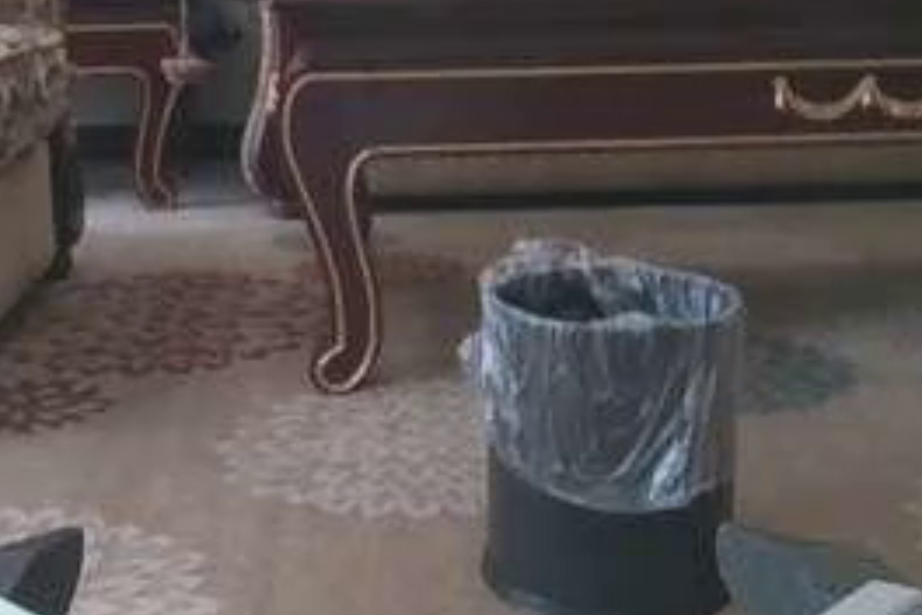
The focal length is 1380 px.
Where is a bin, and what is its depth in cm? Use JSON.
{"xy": [609, 435], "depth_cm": 109.6}
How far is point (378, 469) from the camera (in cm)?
149.6
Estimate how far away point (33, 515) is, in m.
1.384
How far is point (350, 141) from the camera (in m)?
1.684
